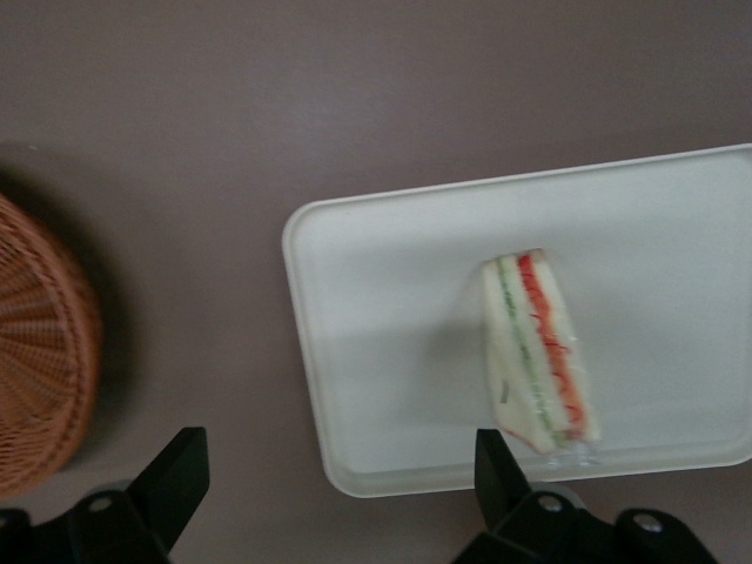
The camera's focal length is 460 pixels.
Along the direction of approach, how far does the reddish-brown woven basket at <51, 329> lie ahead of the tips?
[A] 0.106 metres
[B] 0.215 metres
B
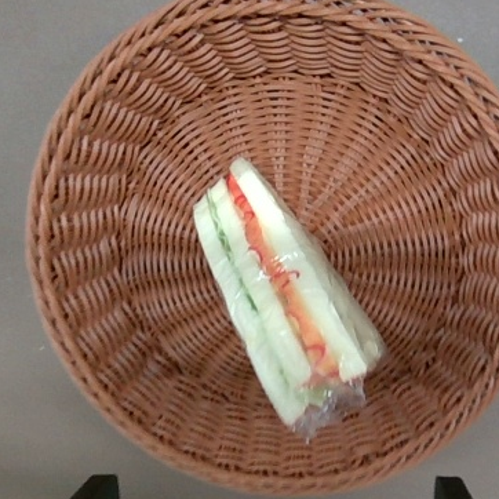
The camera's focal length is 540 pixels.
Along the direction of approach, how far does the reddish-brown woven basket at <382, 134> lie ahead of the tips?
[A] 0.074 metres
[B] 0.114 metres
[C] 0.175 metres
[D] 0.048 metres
C
